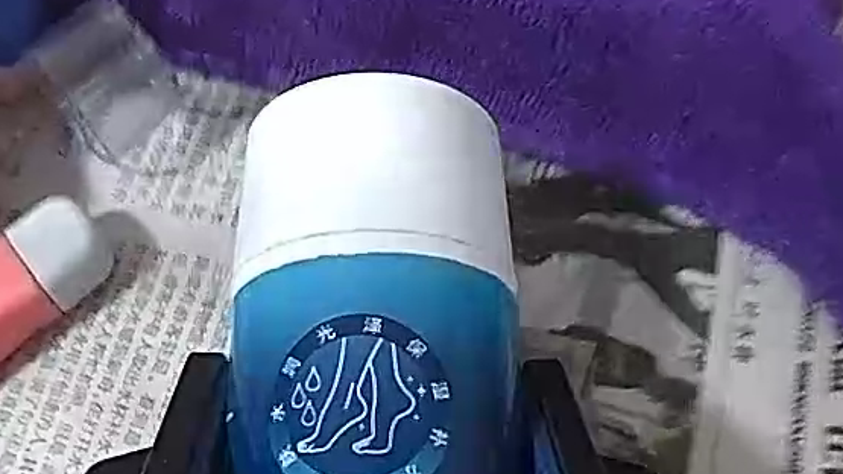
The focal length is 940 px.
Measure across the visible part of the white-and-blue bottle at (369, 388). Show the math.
Real size ≈ 3.0 cm
Edges: (230, 388), (514, 388)
Size in the image = 514 − 230 = 284 px
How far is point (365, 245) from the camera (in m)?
0.097
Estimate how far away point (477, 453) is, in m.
0.089
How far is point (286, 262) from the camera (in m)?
0.100
